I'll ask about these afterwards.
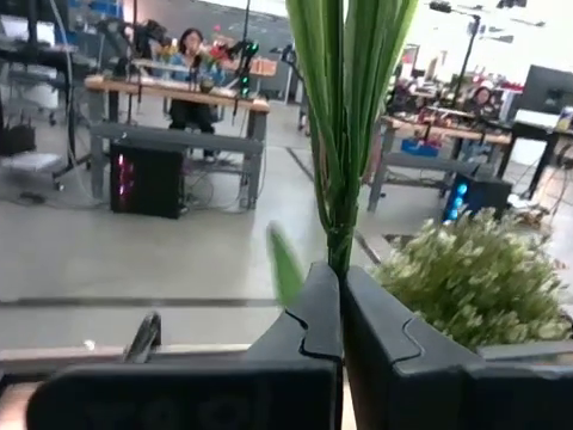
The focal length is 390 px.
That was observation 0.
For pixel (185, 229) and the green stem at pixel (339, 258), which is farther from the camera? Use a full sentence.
Comparing pixel (185, 229) with the green stem at pixel (339, 258), the object at greater depth is pixel (185, 229).

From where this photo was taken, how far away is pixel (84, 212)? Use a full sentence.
The distance from the camera to pixel (84, 212) is 2.57 m.

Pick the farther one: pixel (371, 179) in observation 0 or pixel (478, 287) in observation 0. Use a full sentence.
Of the pair pixel (371, 179) in observation 0 and pixel (478, 287) in observation 0, the one farther out is pixel (371, 179) in observation 0.

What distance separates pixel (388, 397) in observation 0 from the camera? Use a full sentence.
Relative to the camera, pixel (388, 397) in observation 0 sits at a depth of 0.06 m.

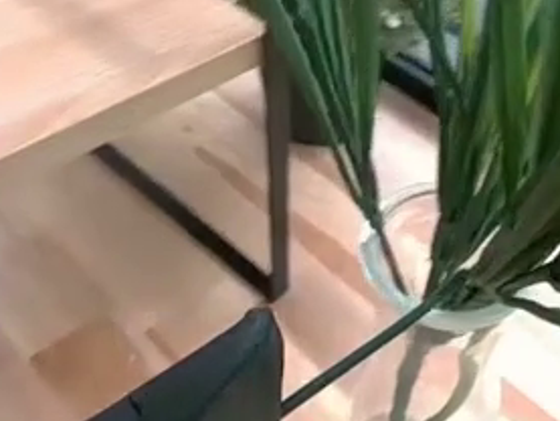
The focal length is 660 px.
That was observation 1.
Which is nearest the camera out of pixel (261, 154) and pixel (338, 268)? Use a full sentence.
Of pixel (261, 154) and pixel (338, 268), the shallower in depth is pixel (338, 268).

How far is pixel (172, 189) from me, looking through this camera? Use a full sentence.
Pixel (172, 189) is at a depth of 0.38 m.

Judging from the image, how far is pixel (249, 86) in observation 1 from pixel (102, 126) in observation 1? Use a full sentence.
A straight line from pixel (249, 86) in observation 1 to pixel (102, 126) in observation 1 would be 0.26 m long.

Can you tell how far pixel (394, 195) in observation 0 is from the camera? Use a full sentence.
Pixel (394, 195) in observation 0 appears at a camera distance of 3.87 m.

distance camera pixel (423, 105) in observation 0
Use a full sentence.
The camera is separated from pixel (423, 105) in observation 0 by 3.51 m.

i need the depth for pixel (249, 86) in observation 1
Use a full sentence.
Measured from the camera, pixel (249, 86) in observation 1 is 0.44 m away.

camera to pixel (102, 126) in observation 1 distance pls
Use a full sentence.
Pixel (102, 126) in observation 1 sits 0.20 m from the camera.

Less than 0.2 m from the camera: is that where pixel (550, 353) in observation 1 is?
No.

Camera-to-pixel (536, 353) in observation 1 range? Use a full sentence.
The z-distance from the camera to pixel (536, 353) in observation 1 is 0.30 m.

